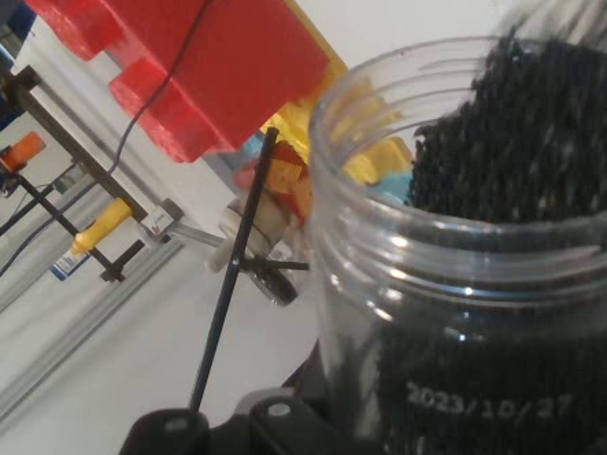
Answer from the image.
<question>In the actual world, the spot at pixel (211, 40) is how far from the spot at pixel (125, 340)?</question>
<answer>Somewhere around 6.1 feet.</answer>
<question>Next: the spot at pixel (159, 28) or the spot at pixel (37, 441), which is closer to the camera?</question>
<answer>That would be the spot at pixel (159, 28).</answer>
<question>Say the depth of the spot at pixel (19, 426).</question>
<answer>8.6 feet.</answer>
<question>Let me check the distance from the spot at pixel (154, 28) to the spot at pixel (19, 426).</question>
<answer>Around 6.9 feet, point to point.</answer>
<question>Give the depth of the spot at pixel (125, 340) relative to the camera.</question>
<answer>It's roughly 8.5 feet from the lens.</answer>
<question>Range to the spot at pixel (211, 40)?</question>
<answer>About 2.8 feet from the camera.</answer>
